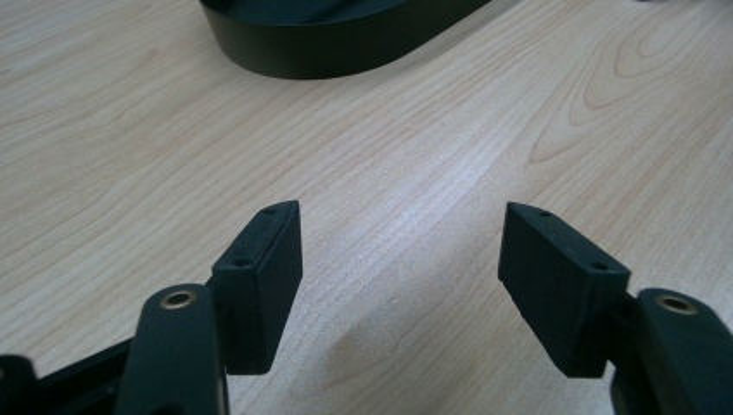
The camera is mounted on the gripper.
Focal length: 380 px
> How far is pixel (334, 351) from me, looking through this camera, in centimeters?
Pixel (334, 351) is at a depth of 12.1 cm.
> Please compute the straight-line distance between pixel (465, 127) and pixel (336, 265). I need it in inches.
distance from pixel (465, 127) to pixel (336, 265) is roughly 3.5 in
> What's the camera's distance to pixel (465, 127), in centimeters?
From where the picture was taken, pixel (465, 127) is about 17.3 cm away.
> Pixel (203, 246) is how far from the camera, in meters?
The depth of pixel (203, 246) is 0.148 m.
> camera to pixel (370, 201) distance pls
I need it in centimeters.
Relative to the camera, pixel (370, 201) sits at a depth of 15.4 cm.
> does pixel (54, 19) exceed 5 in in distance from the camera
Yes.
